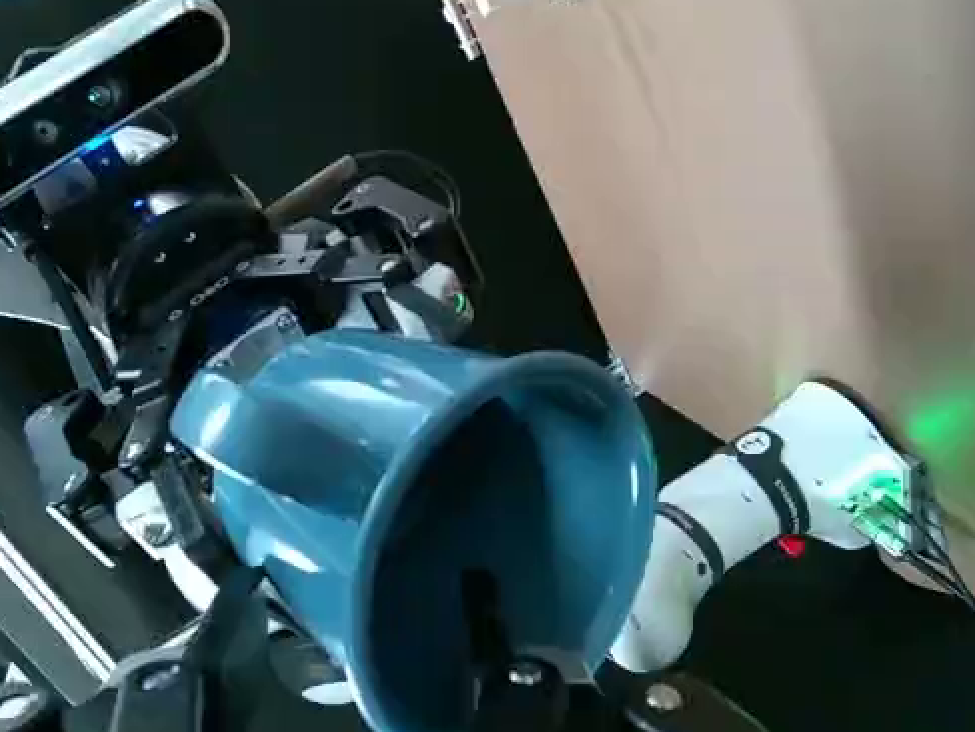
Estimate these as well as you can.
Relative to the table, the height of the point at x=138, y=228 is 50.5 centimetres.
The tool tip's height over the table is 49.0 centimetres.
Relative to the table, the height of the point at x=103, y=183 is 50.8 centimetres.
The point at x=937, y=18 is 0.0 centimetres above the table.
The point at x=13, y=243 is 54.3 centimetres above the table.
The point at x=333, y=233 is 45.2 centimetres above the table.
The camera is 47.0 centimetres above the table.
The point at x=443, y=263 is 42.6 centimetres above the table.
